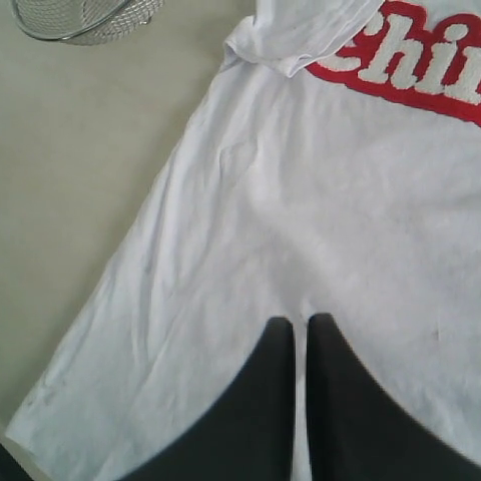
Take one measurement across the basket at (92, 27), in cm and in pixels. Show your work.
True size ≈ 13.4 cm
Opposite edges: (17, 22), (147, 22)
Apparent size = 147 - 17 = 130 px
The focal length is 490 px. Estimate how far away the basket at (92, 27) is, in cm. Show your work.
Distance from the camera = focal length · true size / apparent size = 490 · 13.4 / 130 = 50.5 cm
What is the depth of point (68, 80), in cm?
55.5
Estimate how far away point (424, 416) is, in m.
0.321
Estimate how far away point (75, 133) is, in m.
0.524
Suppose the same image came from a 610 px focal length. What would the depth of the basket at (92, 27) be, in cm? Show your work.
Distance from the camera = focal length · true size / apparent size = 610 · 13.4 / 130 = 62.9 cm
